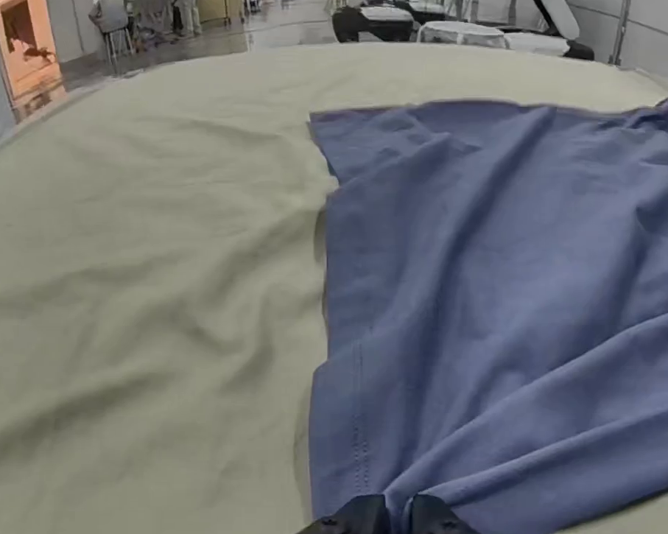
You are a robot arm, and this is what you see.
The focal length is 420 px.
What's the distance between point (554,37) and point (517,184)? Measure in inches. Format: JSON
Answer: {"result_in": 108}
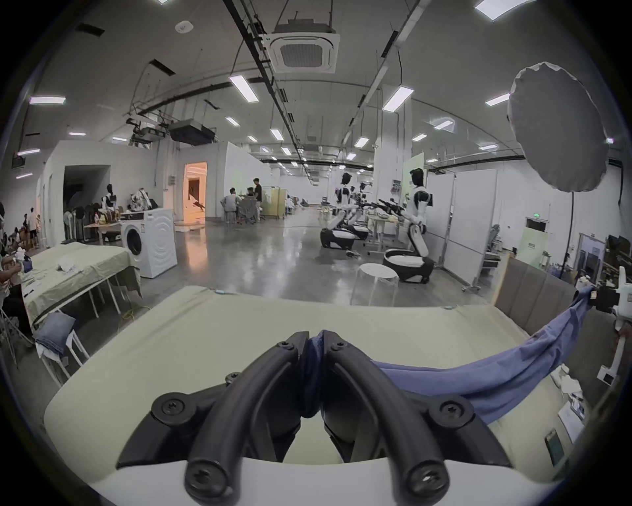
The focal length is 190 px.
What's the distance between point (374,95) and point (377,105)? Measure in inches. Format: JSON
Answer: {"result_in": 22}
